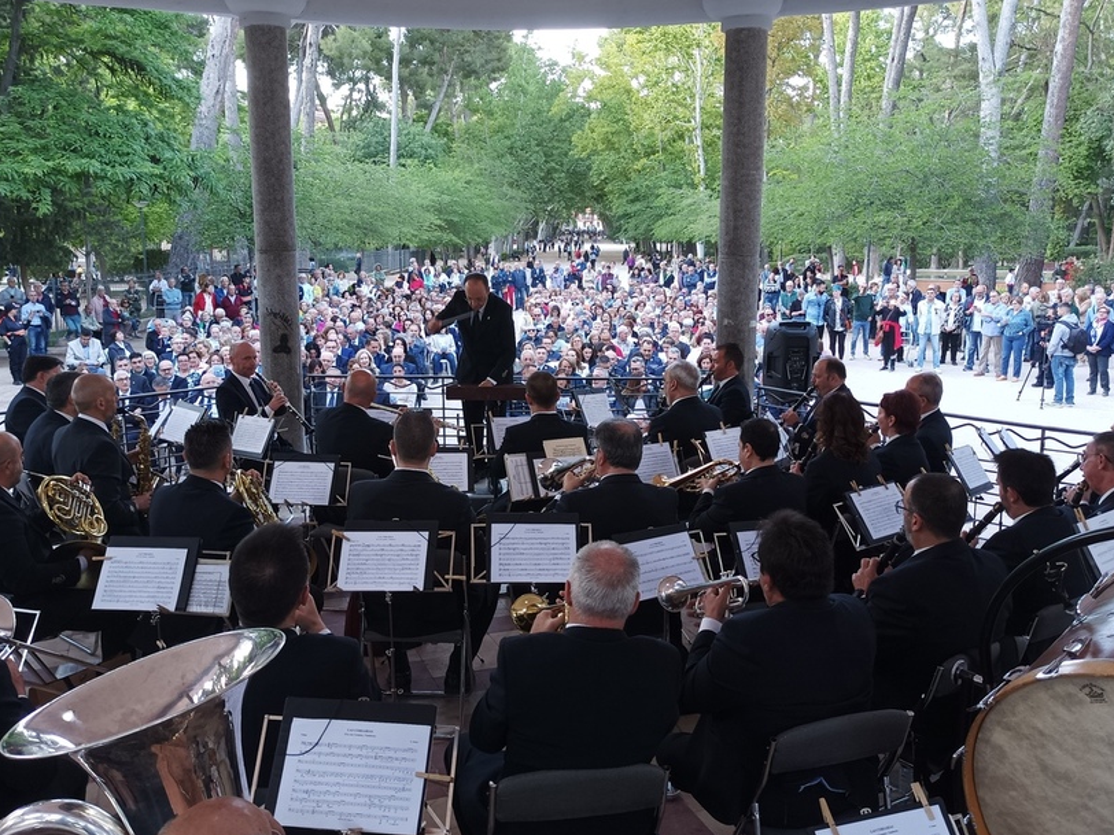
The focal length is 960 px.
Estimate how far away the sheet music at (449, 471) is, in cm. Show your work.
Edge pixels: (461, 450), (461, 491)
Physical span ≈ 28.0 cm
Apparent span = 491 - 450 = 41 px
Distance from the camera = focal length × physical span / apparent span = 960 × 28.0 / 41 = 655.6 cm
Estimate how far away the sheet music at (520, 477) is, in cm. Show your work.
Edge pixels: (522, 453), (522, 501)
Physical span ≈ 32.0 cm
Apparent span = 501 - 453 = 48 px
Distance from the camera = focal length × physical span / apparent span = 960 × 32.0 / 48 = 640.0 cm
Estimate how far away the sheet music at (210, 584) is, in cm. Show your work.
Edge pixels: (208, 558), (209, 616)
Physical span ≈ 27.6 cm
Apparent span = √((209 - 208)² + (616 - 558)²) = 58 px
Distance from the camera = focal length × physical span / apparent span = 960 × 27.6 / 58 = 456.8 cm
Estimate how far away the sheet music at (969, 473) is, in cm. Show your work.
Edge pixels: (955, 446), (983, 494)
Physical span ≈ 37.2 cm
Apparent span = √((983 - 955)² + (494 - 446)²) = 56 px
Distance from the camera = focal length × physical span / apparent span = 960 × 37.2 / 56 = 637.7 cm
